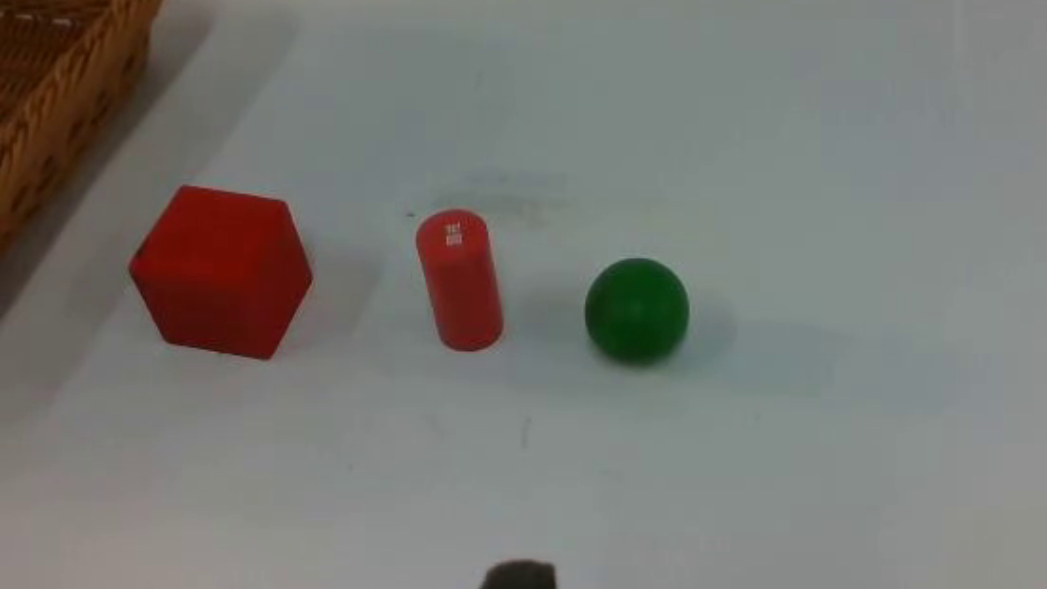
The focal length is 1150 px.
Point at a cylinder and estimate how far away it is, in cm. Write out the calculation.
Position in the image: (460, 280)
Opposite edges: (426, 289), (496, 272)
Span in pixels = sqrt((496 - 426)^2 + (289 - 272)^2) = 72 px
Real span: about 2.9 cm
Distance from the camera = focal length * real span / span in pixels = 1150 * 2.9 / 72 = 46.3 cm
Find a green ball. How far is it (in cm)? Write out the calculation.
Position in the image: (635, 312)
Opposite edges: (584, 312), (690, 312)
Span in pixels = 690 - 584 = 106 px
Real span: about 4.3 cm
Distance from the camera = focal length * real span / span in pixels = 1150 * 4.3 / 106 = 46.7 cm
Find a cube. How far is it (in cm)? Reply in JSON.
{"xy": [223, 272], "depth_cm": 45.9}
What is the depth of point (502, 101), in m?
0.59
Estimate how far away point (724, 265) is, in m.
0.52
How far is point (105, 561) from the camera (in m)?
0.43
